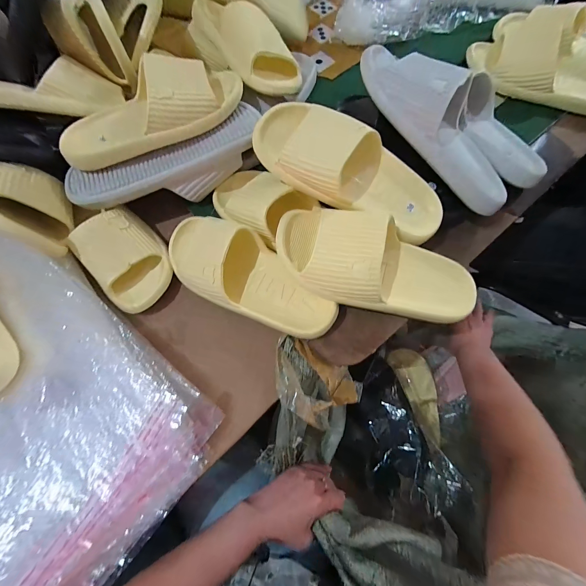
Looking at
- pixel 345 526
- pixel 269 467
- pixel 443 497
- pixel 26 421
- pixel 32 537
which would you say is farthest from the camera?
pixel 443 497

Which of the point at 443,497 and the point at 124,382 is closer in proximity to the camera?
the point at 124,382

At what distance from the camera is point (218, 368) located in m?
0.365

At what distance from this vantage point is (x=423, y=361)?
25.98 inches

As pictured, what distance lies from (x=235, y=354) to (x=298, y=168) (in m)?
0.244

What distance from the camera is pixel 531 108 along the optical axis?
48.5cm

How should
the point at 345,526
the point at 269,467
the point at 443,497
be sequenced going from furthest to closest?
the point at 443,497 → the point at 269,467 → the point at 345,526

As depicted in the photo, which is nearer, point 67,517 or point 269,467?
point 67,517

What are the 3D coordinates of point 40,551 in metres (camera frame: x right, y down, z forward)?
(-0.240, 0.245, 0.262)

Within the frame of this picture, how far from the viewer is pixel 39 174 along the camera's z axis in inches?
14.11

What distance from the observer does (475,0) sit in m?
0.529

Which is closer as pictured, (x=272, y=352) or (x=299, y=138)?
(x=299, y=138)

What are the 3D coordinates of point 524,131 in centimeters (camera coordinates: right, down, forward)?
(38.3, -26.7, 45.7)

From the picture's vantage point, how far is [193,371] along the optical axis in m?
0.369

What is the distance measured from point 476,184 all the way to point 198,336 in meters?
0.428

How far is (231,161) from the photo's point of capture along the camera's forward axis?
1.244 feet

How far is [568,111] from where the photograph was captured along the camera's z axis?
467mm

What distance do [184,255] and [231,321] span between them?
0.110 metres

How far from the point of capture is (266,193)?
377 mm

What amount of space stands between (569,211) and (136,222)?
83.6cm

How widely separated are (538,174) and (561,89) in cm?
22.4

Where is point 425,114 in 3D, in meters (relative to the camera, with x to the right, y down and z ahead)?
(0.161, -0.218, 0.338)

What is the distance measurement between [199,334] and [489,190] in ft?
1.447
